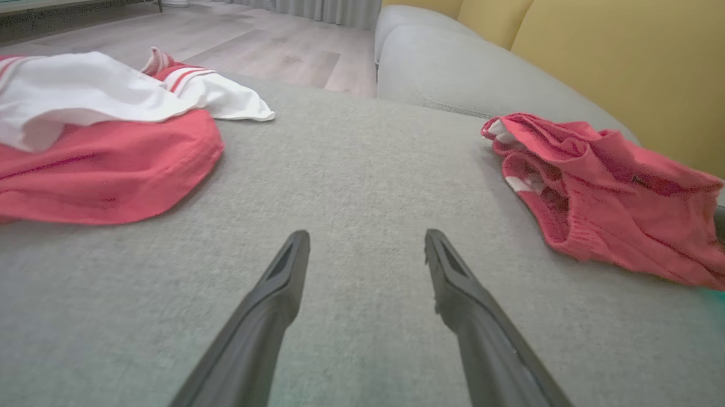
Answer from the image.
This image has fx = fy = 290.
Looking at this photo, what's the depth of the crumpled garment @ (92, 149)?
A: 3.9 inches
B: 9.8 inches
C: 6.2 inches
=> C
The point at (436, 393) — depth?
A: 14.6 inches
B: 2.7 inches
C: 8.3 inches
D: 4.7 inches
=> D
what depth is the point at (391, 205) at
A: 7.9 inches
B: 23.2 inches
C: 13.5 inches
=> A
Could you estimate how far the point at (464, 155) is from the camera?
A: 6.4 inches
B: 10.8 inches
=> B
